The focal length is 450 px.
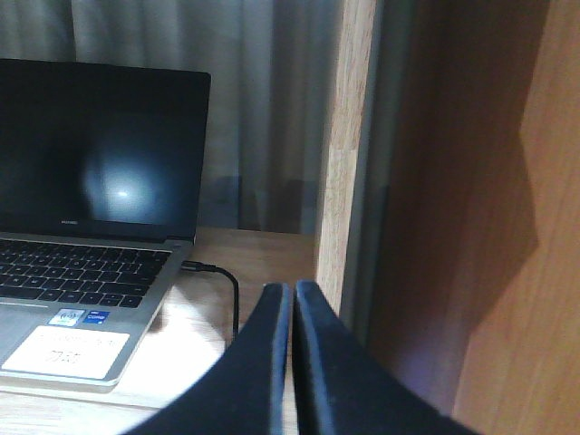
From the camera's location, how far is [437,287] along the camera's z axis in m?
0.517

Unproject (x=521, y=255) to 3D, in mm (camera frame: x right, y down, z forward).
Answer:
(181, 42, 356)

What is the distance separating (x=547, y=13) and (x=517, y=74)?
0.050 m

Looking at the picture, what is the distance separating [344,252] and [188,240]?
0.987 ft

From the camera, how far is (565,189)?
0.313m

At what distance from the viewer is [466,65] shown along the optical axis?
18.56 inches

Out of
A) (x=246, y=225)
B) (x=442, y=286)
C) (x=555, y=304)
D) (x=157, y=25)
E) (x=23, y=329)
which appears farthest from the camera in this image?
(x=246, y=225)

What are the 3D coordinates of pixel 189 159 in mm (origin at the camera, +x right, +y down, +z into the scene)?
(-128, -54, 558)

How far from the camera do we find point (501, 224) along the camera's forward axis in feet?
1.252

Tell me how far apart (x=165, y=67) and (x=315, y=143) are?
244 mm

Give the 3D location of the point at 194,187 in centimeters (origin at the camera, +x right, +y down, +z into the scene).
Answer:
(-12.2, -1.9, 55.6)

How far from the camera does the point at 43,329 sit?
0.383 meters

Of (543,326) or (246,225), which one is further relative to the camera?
(246,225)

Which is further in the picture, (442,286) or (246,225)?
(246,225)

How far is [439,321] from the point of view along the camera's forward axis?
51.5 centimetres

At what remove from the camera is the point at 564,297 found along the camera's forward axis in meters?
0.317

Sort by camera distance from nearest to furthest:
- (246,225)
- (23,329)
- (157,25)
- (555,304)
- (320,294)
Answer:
(320,294)
(555,304)
(23,329)
(157,25)
(246,225)

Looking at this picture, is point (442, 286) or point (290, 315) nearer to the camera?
point (290, 315)

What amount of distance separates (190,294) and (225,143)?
0.893 ft

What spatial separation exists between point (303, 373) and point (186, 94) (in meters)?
0.521

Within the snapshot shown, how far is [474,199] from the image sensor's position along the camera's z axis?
433mm

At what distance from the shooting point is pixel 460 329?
462mm

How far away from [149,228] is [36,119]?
0.198 m
